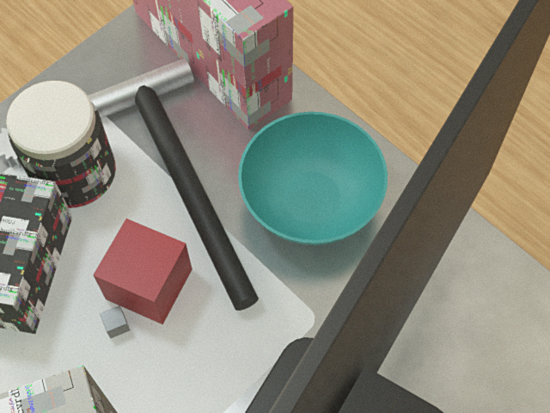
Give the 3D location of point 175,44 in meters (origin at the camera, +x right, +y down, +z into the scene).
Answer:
(-0.107, -0.175, 0.943)

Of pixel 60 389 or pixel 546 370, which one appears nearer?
pixel 60 389

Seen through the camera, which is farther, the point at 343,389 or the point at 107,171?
the point at 107,171

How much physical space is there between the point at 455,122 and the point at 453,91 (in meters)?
1.326

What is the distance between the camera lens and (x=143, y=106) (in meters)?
0.907

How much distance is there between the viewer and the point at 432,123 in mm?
1634

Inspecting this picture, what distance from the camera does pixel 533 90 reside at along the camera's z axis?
1665 mm

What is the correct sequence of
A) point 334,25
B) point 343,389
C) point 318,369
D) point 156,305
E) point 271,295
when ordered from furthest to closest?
point 334,25, point 271,295, point 156,305, point 343,389, point 318,369

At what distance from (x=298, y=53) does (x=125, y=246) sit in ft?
3.254

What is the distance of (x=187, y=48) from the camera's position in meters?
0.919

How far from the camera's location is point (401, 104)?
165.4 centimetres

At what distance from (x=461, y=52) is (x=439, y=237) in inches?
46.75

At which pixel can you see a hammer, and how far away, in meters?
(180,169), 0.871 meters

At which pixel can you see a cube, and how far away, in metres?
(143, 271), 0.782 metres

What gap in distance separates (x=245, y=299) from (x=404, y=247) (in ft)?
1.388

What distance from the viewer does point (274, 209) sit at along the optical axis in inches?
34.28

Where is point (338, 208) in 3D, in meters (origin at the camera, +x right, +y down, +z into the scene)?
(0.063, 0.002, 0.873)

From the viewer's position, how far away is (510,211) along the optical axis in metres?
1.551

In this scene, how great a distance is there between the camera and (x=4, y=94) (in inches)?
65.87
